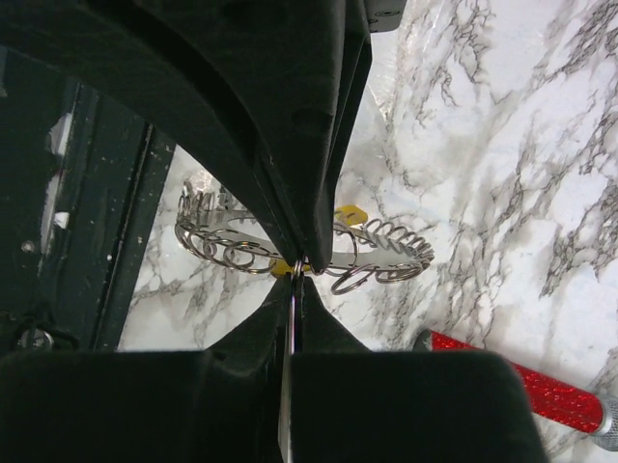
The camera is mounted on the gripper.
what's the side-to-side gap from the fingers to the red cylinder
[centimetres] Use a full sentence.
I need to move sideways to line up with the red cylinder, and the move is 24.1 centimetres right.
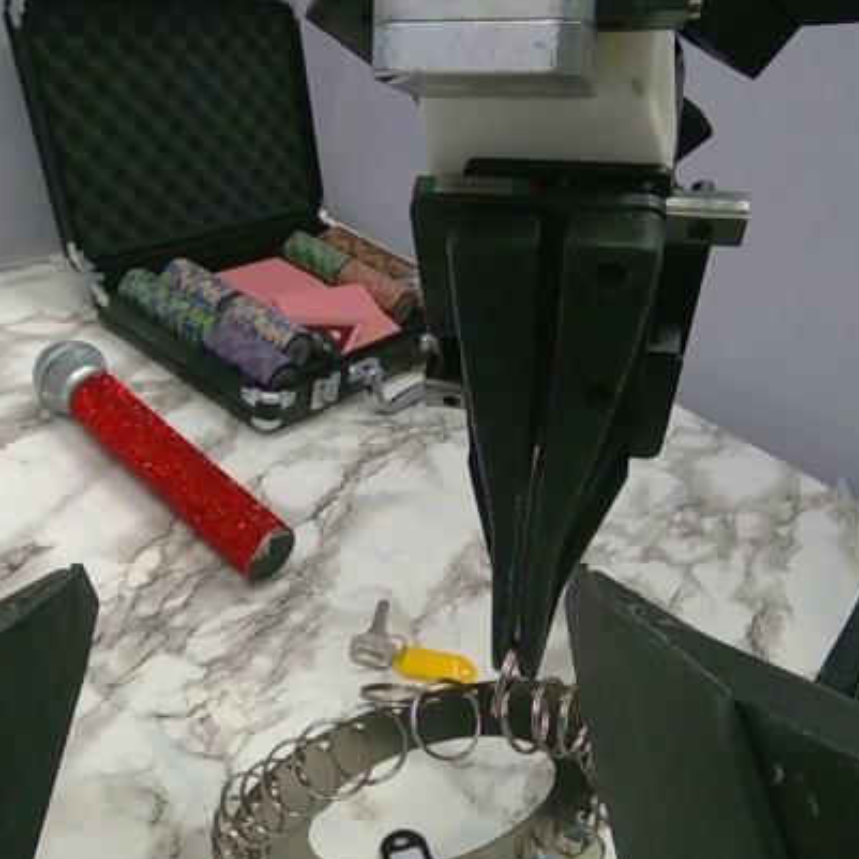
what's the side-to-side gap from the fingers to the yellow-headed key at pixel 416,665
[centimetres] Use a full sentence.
I need to move sideways to line up with the yellow-headed key at pixel 416,665, and the move is 3.6 centimetres right.
